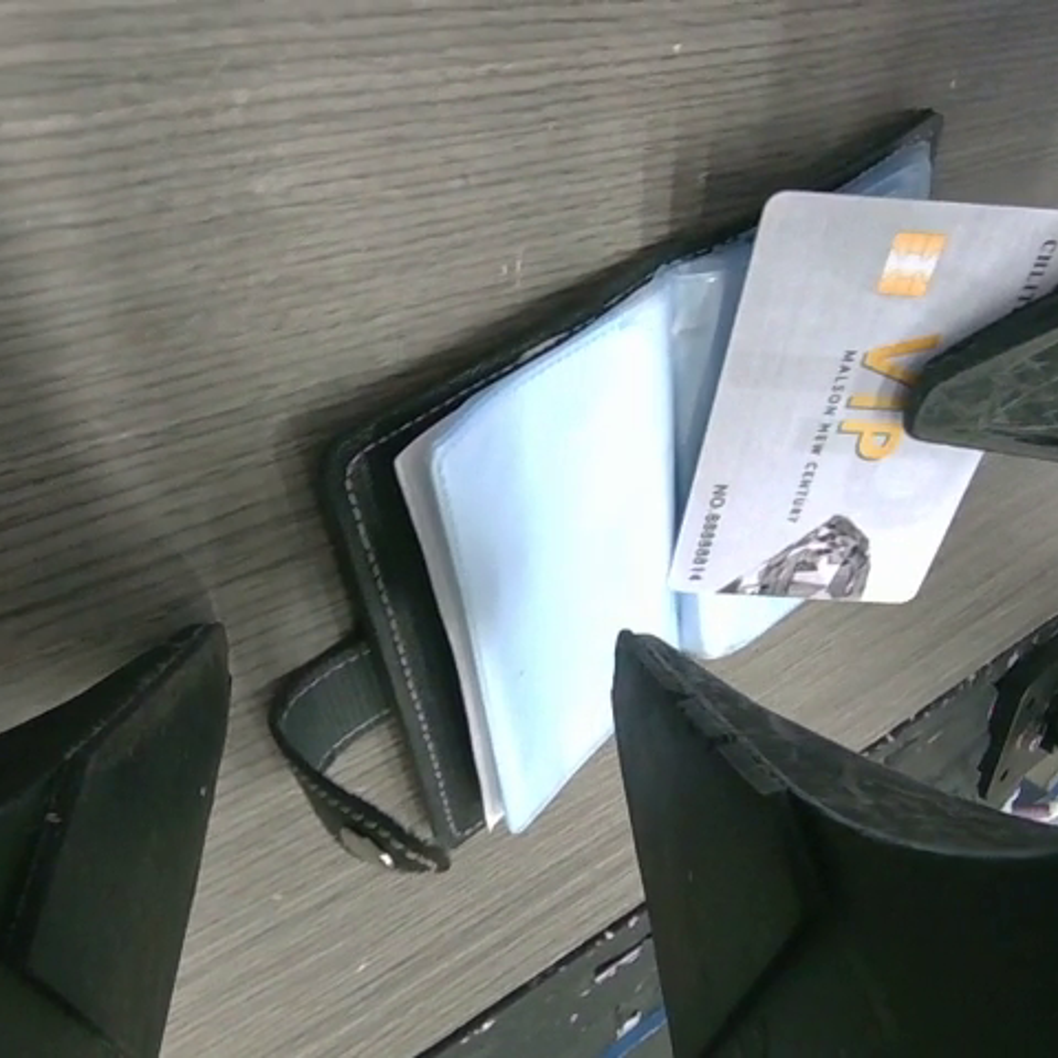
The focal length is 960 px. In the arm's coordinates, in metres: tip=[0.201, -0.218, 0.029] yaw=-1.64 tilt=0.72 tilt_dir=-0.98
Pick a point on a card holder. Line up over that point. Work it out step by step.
Card holder: pixel (382, 677)
Where the gripper would land: (372, 616)
Gap right in the image ~ 0.004 m
Gap up in the image ~ -0.017 m
Image right, in the arm's axes = (cos(yaw), sin(yaw)) = (cos(-1.64), sin(-1.64)) = (-0.069, -0.998)
Image up, in the arm's axes = (-sin(yaw), cos(yaw)) = (0.998, -0.069)
Move = gap right * image right + gap up * image up = 0.004 * (-0.069, -0.998) + (-0.017) * (0.998, -0.069) = (-0.017, -0.003) m
Goal = tip + move = (0.201, -0.218) + (-0.017, -0.003) = (0.184, -0.221) m
Length of the move = sqrt((-0.017)**2 + (-0.003)**2) = 0.017 m
Lined up already (within 0.02 m)? 0.017 < 0.02, so yes
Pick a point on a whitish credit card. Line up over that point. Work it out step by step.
Whitish credit card: pixel (882, 274)
Where the gripper would land: (372, 616)
Gap right in the image ~ 0.087 m
Gap up in the image ~ 0.051 m
Image right, in the arm's axes = (cos(yaw), sin(yaw)) = (cos(-1.64), sin(-1.64)) = (-0.069, -0.998)
Image up, in the arm's axes = (-sin(yaw), cos(yaw)) = (0.998, -0.069)
Move = gap right * image right + gap up * image up = 0.087 * (-0.069, -0.998) + 0.051 * (0.998, -0.069) = (0.045, -0.090) m
Goal = tip + move = (0.201, -0.218) + (0.045, -0.090) = (0.246, -0.308) m
Length of the move = sqrt(0.045**2 + (-0.090)**2) = 0.101 m
Lined up already (within 0.02 m)? 0.101 >= 0.02, so no
